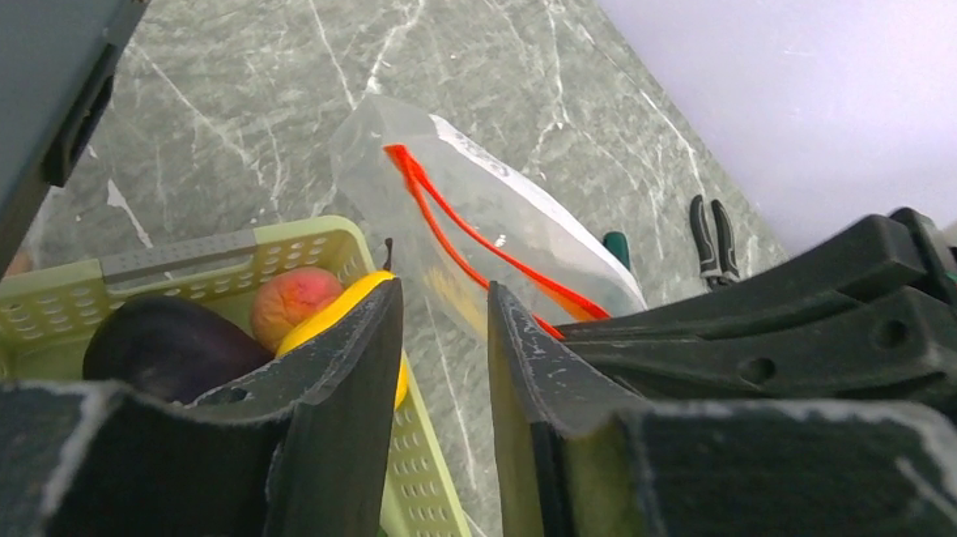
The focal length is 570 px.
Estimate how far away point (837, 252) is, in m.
0.159
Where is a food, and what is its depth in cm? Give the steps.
Pixel: (297, 294)
Edges: (254, 331), (324, 270)
Size in pixels = √((324 - 254)² + (331 - 270)²) = 93 px
True size ≈ 5.8 cm
Depth = focal length · true size / size in pixels = 570 · 5.8 / 93 = 35.5 cm
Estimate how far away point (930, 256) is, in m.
0.146
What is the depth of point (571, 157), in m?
0.594
